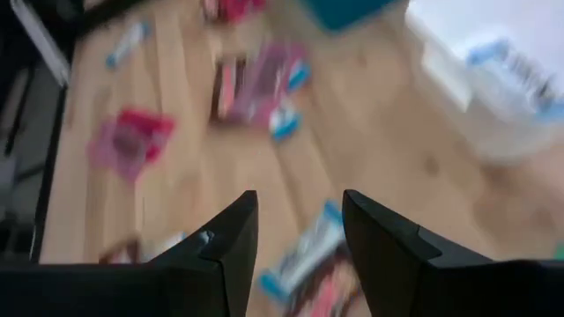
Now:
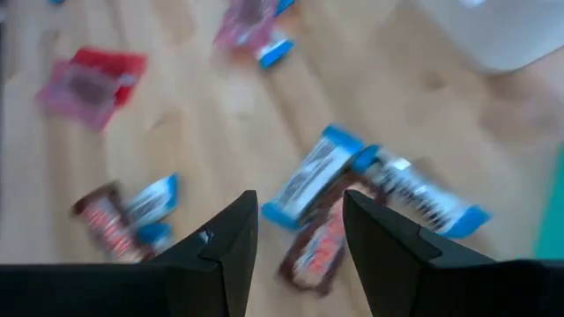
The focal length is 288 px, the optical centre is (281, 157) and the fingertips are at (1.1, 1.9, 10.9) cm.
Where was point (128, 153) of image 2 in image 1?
[152, 207]
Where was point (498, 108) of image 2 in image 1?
[494, 202]
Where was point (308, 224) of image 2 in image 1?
[302, 292]
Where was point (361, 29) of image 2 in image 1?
[366, 108]
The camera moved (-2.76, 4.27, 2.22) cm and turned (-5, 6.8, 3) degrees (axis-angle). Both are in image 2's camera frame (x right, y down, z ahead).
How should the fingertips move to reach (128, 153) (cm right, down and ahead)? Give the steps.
Match in image 1: (152, 207)
Lens distortion: small
Corrected for the turn = (152, 207) rotated by (5, -6.8, -3) degrees = (113, 192)
Shift in y = 192 − 153 = 39 px
Pixels from centre = 192 − 157 = 35 px
Depth = (focal length × move down − pixels from centre × move ahead) ÷ shift = (288 × 4.27 − 35 × 2.22) ÷ 39 = (1229.76 − 77.7) ÷ 39 = 1152.06 ÷ 39 = 29.5 cm
Right of the camera = (x − centre x) × depth ÷ focal length = (128 − 281) × 29.5 ÷ 288 = -15.7 cm
Down from the camera = (y − centre y) × depth ÷ focal length = (153 − 157) × 29.5 ÷ 288 = -0.4 cm
From the fingertips = (right, down, depth) − fingertips = (-15.7, -0.4, 29.5) − (1.1, 1.9, 10.9) = (-16.8, -2.3, 18.6) cm
Between the fingers? no
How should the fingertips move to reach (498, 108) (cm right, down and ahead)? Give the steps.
Match in image 1: (494, 202)
Lens distortion: small
Corrected for the turn = (494, 202) rotated by (5, -6.8, -3) degrees = (445, 165)
Shift in y = 165 − 108 = 57 px
Pixels from centre = 165 − 157 = 8 px
Depth = (focal length × move down − pixels from centre × move ahead) ÷ shift = (288 × 4.27 − 8 × 2.22) ÷ 57 = (1229.76 − 17.76) ÷ 57 = 1212 ÷ 57 = 21.3 cm
Right of the camera ≈ 16.3 cm
Down from the camera ≈ -3.6 cm
From the fingertips = (right, down, depth) − fingertips = (16.3, -3.6, 21.3) − (1.1, 1.9, 10.9) = (15.2, -5.5, 10.4) cm
Between the fingers? no
